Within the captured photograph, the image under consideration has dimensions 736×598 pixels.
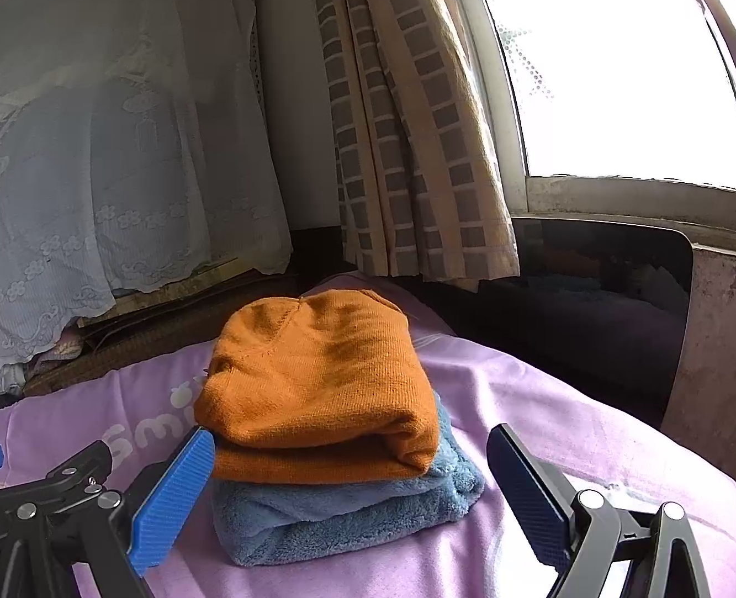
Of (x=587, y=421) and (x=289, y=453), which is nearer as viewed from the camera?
(x=289, y=453)

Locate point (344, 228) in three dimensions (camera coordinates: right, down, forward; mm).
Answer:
(-47, -144, 688)

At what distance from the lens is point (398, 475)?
164 millimetres

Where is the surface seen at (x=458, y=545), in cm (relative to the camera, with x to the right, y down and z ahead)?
(6.1, 15.7, 17.2)

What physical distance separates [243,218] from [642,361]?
893 mm

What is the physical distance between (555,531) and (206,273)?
0.752 metres

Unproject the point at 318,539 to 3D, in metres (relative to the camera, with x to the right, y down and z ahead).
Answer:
(-0.030, 0.149, 0.172)

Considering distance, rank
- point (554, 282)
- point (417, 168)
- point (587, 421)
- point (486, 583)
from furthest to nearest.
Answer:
point (554, 282) → point (417, 168) → point (587, 421) → point (486, 583)

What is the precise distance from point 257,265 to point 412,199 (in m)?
0.415

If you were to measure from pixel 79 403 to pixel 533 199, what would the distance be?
2.681ft

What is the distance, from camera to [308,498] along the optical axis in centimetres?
16.6

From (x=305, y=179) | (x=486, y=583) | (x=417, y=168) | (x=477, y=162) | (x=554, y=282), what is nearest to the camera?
(x=486, y=583)

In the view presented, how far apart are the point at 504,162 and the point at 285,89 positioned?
59.4 centimetres

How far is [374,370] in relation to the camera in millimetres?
195

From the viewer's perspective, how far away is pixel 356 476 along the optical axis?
0.163 metres

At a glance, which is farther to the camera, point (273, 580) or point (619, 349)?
point (619, 349)

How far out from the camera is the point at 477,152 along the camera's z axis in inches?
15.57

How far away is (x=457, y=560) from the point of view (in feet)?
0.529

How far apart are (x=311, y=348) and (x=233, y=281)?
1.821 ft

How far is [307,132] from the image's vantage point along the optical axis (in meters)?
0.769

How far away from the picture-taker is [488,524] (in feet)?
0.590

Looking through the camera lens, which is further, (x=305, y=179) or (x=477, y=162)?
(x=305, y=179)

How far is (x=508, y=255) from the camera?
0.423 meters
